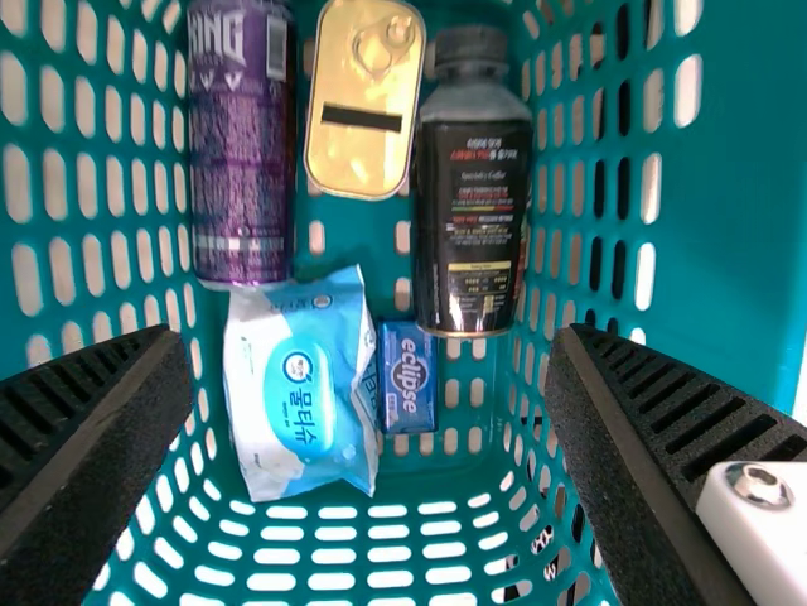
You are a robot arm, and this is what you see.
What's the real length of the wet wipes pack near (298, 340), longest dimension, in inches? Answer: Around 5.4 in.
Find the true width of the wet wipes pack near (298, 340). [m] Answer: Around 0.093 m.
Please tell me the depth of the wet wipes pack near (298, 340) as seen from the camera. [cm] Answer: Around 29.2 cm.
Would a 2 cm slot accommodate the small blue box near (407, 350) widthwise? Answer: No.
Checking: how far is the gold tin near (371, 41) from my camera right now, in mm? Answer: Around 256 mm.
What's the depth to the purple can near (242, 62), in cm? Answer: Around 24.3 cm.
